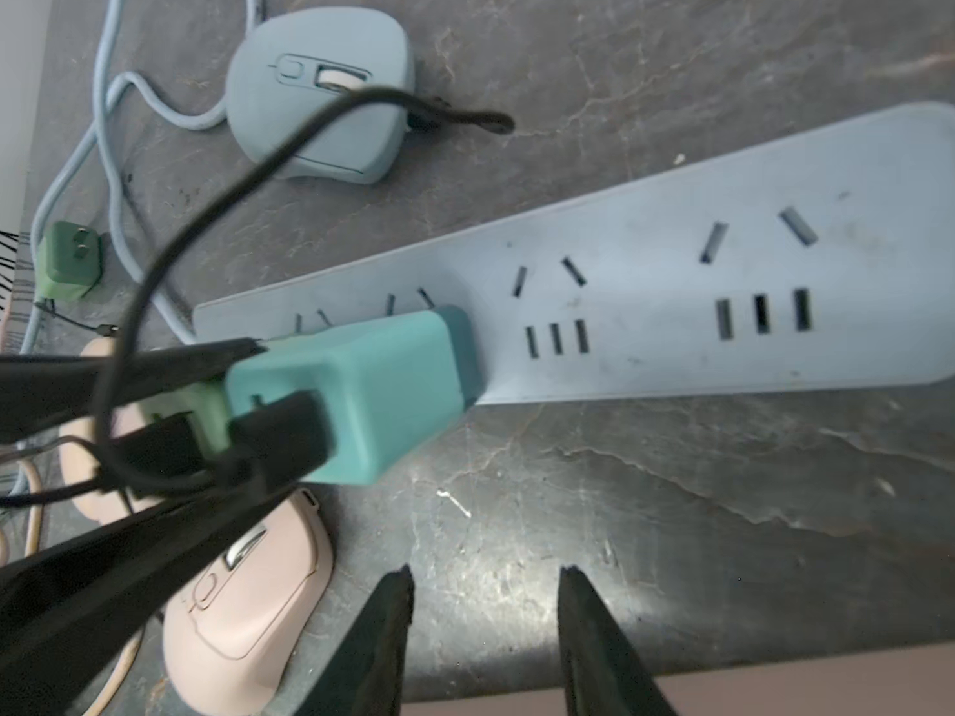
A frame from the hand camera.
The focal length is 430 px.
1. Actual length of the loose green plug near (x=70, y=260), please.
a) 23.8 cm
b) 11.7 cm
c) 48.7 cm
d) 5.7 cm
d
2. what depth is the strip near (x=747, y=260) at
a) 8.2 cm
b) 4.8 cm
a
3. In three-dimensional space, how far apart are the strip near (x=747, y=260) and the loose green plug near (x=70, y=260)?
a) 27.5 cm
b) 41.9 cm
b
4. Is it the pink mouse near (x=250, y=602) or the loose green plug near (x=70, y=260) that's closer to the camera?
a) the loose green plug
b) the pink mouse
b
